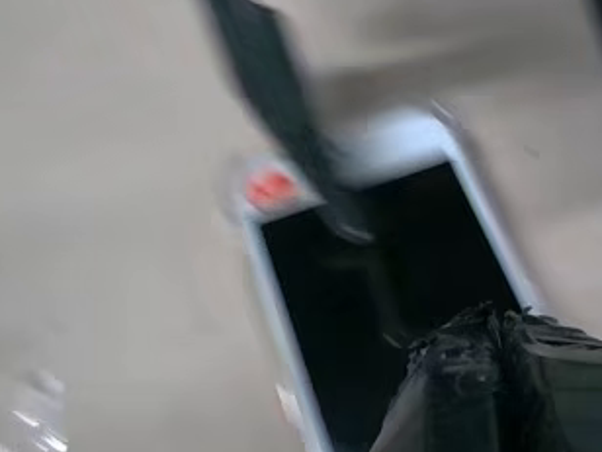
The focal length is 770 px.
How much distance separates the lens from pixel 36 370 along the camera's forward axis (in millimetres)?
175

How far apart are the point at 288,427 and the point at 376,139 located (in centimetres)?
7.2

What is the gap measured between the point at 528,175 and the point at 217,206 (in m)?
0.073

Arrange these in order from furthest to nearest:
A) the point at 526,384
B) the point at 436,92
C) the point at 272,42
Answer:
the point at 436,92, the point at 272,42, the point at 526,384

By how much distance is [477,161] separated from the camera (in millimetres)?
183

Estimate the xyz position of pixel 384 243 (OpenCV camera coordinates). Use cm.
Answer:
(1.9, 0.4, 17.7)

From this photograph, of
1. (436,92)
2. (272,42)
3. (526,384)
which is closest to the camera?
(526,384)

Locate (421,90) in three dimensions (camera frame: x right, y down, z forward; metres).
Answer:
(0.030, -0.033, 0.193)

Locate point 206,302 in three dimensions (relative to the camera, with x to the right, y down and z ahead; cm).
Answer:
(-2.1, 1.7, 17.7)

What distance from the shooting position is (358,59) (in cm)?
19.9

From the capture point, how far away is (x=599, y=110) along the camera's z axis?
18.3cm

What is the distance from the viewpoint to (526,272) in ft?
0.554

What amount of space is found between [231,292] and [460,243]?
5.3 cm

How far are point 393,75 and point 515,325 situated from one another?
0.122 m

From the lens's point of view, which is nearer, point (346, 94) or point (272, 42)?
point (272, 42)

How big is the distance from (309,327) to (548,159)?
69 millimetres

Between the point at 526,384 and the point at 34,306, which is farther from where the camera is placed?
the point at 34,306

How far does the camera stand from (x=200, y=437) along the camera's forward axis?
0.536 feet

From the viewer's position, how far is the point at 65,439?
0.167 metres

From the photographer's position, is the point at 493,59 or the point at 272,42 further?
the point at 493,59

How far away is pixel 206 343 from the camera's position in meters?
0.173

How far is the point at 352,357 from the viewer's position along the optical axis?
0.166m

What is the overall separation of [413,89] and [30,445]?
4.68 inches
